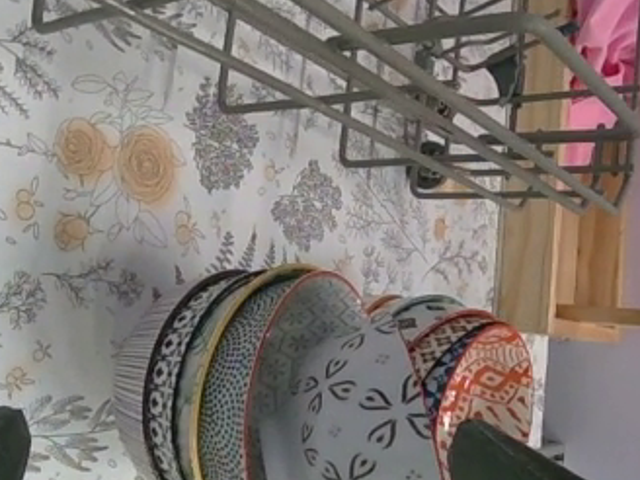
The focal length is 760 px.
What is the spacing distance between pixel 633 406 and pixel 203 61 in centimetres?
69.1

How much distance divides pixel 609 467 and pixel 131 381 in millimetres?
733

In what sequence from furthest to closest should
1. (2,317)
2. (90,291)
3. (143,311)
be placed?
1. (143,311)
2. (90,291)
3. (2,317)

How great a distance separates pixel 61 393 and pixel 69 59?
26.6 centimetres

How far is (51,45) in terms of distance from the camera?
332 mm

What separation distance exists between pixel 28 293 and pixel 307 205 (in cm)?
21.2

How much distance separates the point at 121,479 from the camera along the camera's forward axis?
36.7 cm

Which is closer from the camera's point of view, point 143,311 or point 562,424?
point 143,311

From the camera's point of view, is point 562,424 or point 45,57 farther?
point 562,424

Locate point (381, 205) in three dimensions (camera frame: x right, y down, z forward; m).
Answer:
(0.044, -0.025, 0.569)

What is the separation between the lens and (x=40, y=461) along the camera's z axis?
0.314 ft

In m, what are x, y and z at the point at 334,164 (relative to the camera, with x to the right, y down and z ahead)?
(0.008, -0.050, 0.517)

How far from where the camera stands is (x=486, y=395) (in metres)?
0.480

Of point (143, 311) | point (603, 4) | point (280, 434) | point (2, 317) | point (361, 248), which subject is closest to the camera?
point (280, 434)

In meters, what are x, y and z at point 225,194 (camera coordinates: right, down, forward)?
(-0.054, -0.026, 0.428)

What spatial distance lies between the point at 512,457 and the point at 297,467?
7.23 inches

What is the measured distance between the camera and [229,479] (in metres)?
0.278

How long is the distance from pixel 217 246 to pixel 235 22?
129 mm

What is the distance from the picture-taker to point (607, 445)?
2.930ft

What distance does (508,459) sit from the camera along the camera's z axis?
92mm

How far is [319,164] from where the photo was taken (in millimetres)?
502

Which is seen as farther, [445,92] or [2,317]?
[2,317]

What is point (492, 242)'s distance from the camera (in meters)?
0.737
